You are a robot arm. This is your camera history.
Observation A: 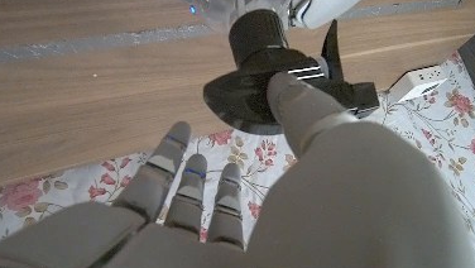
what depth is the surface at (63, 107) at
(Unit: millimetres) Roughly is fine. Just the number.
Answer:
401
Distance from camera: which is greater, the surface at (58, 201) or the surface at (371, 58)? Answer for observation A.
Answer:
surface at (371, 58)
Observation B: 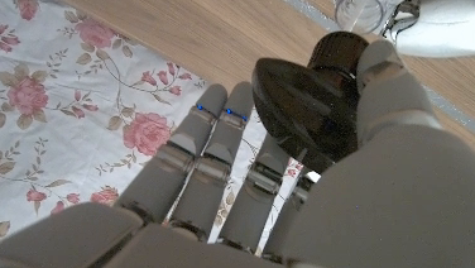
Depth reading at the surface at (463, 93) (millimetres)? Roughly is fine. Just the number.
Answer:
412
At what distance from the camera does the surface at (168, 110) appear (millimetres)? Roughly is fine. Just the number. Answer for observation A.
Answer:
494
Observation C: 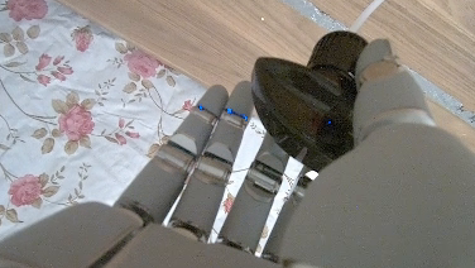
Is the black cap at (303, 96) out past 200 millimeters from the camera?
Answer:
No
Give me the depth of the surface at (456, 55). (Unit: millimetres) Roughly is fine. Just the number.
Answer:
317
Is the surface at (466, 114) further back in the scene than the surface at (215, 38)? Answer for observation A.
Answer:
Yes
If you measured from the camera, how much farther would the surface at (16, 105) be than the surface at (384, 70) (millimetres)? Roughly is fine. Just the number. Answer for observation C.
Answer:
406
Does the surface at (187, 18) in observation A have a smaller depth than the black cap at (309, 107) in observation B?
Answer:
No
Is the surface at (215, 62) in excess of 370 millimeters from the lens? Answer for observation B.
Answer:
Yes
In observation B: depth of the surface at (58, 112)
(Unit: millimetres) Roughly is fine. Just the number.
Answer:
519
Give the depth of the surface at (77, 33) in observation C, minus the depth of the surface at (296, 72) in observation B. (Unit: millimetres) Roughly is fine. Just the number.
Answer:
450
